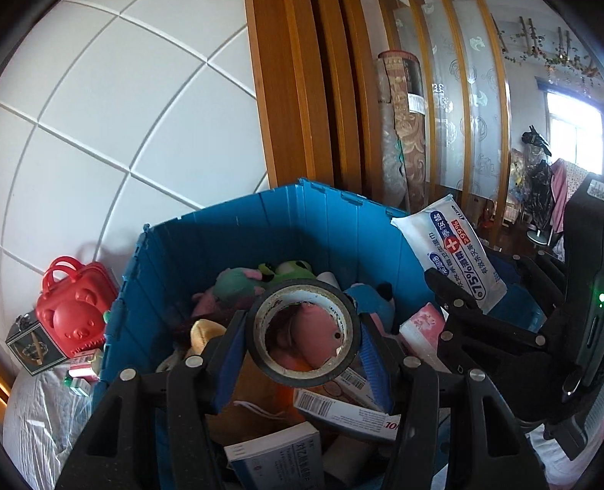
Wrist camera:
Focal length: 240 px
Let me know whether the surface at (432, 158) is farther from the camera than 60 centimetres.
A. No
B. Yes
B.
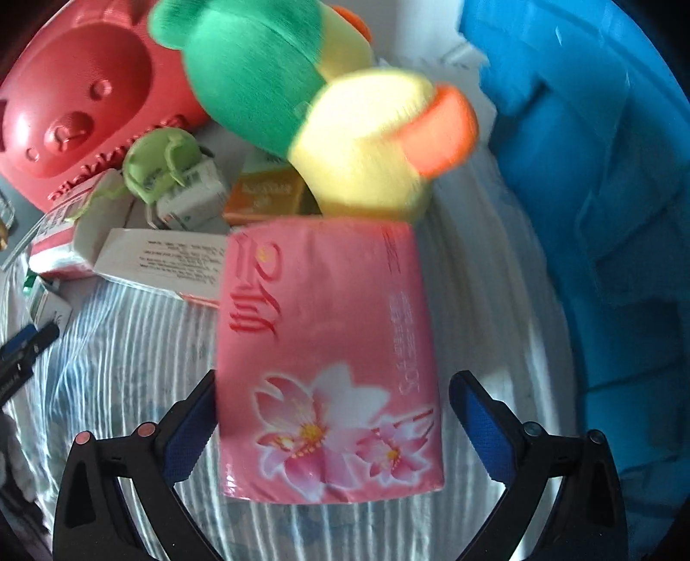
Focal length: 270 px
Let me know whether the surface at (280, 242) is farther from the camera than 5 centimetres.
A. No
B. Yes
B.
